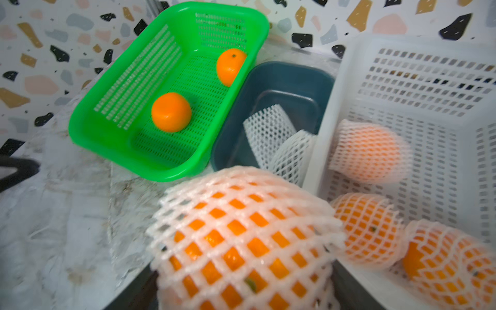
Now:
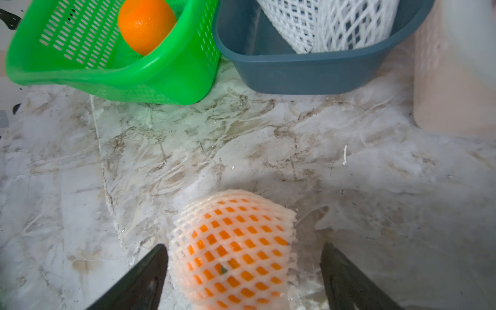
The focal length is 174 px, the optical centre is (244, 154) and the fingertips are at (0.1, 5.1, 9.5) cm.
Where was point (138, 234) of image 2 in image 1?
[128, 263]
